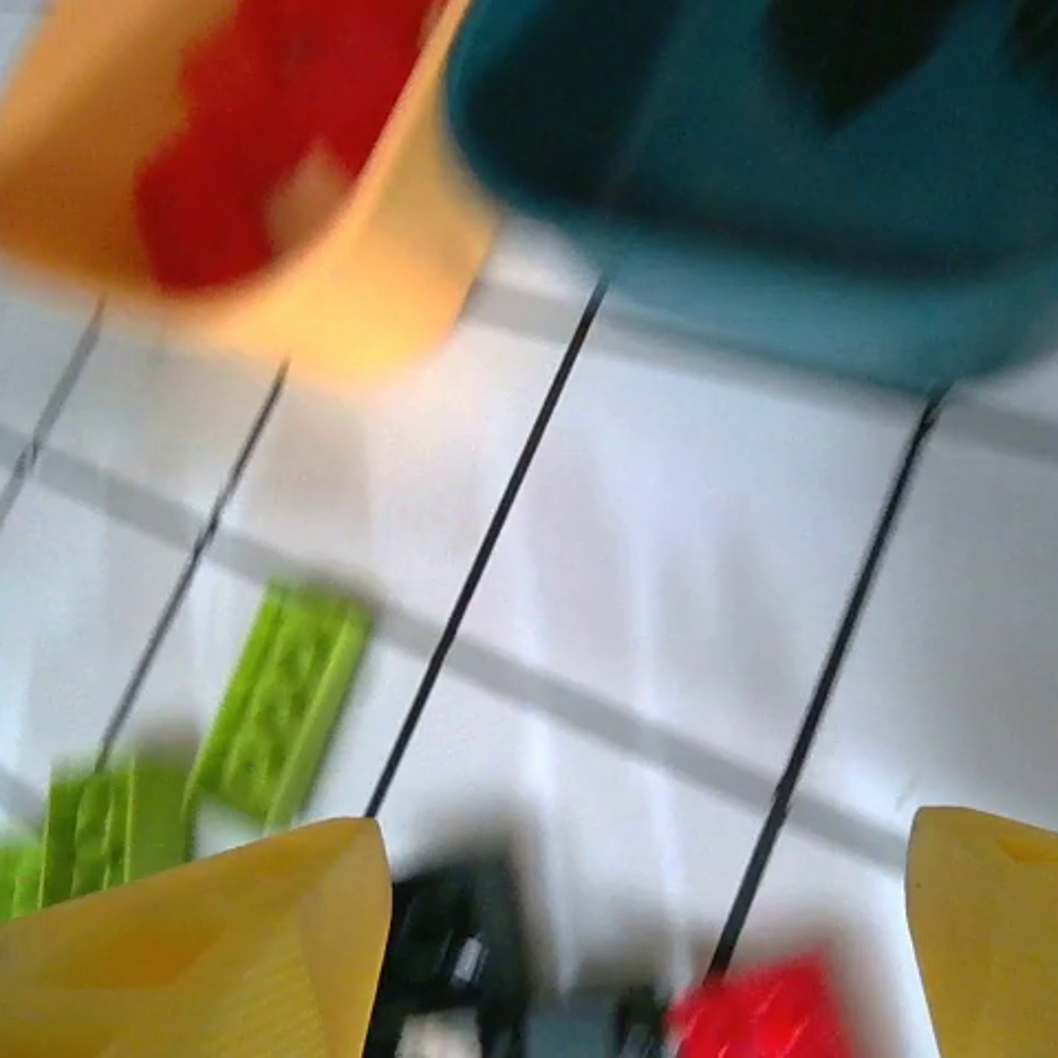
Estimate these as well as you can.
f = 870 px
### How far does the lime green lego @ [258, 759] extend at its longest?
64 millimetres.

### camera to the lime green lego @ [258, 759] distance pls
239 millimetres.

